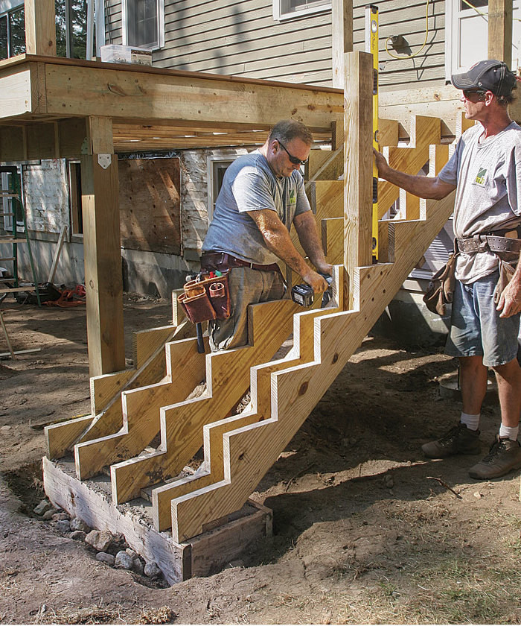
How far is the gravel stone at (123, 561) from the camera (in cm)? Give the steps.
Edges: (123, 550), (123, 569)
Real span ≈ 10.8 cm
Apparent span = 569 − 550 = 19 px
Focal length ≈ 650 px
Distance = focal length × real span / apparent span = 650 × 10.8 / 19 = 369.5 cm
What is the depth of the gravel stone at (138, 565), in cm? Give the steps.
Edges: (139, 557), (139, 574)
Real span ≈ 10.0 cm
Apparent span = 574 − 557 = 17 px
Distance = focal length × real span / apparent span = 650 × 10.0 / 17 = 382.4 cm
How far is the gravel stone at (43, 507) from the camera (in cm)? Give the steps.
Edges: (48, 501), (36, 514)
Real span ≈ 12.3 cm
Apparent span = √((48 − 36)² + (514 − 501)²) = 18 px
Distance = focal length × real span / apparent span = 650 × 12.3 / 18 = 444.2 cm
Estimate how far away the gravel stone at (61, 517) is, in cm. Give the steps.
Edges: (52, 518), (69, 517)
Real span ≈ 11.7 cm
Apparent span = √((69 − 52)² + (518 − 517)²) = 17 px
Distance = focal length × real span / apparent span = 650 × 11.7 / 17 = 447.4 cm
